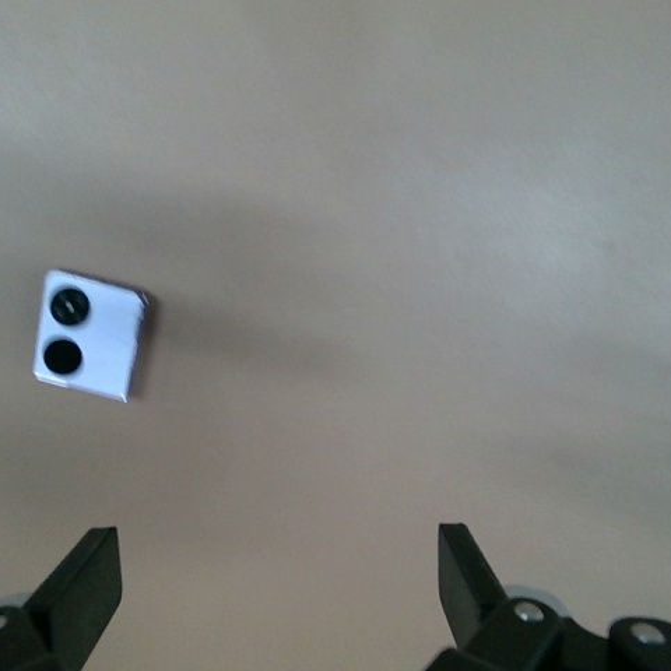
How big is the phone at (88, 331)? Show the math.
Real size ~ 8.5 cm
Opposite edges: (76, 388), (99, 280)
Size in the image = sqrt((99 - 76)**2 + (388 - 280)**2) = 110 px
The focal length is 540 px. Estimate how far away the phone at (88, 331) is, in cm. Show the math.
Distance from the camera = focal length * real size / size in the image = 540 * 8.5 / 110 = 41.7 cm
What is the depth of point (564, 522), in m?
0.424
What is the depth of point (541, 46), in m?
0.356
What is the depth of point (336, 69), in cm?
36.7
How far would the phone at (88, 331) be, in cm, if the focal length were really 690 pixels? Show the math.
Distance from the camera = focal length * real size / size in the image = 690 * 8.5 / 110 = 53.3 cm
